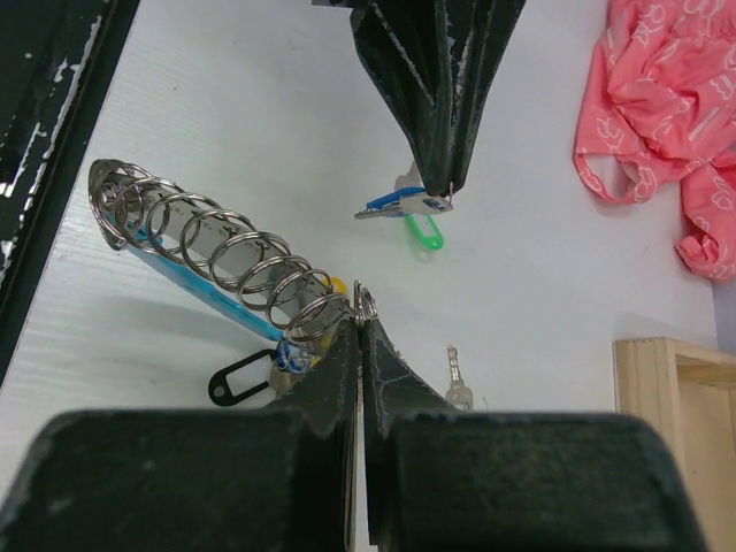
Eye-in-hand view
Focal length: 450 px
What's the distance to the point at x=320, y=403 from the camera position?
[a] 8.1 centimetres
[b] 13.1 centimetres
a
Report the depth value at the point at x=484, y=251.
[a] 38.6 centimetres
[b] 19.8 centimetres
a
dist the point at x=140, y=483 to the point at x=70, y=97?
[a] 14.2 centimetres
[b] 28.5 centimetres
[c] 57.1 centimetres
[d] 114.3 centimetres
b
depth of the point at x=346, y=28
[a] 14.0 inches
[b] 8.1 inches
a
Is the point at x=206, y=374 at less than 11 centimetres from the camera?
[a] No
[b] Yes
a
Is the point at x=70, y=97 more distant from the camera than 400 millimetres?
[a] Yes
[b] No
b
